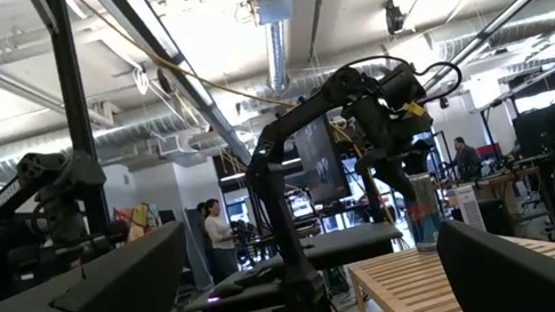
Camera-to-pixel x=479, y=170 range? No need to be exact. 16 feet.
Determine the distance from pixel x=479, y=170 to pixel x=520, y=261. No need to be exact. 18 feet.
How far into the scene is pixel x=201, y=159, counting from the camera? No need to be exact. 19 feet.
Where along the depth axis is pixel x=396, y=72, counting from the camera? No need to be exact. 2 feet.
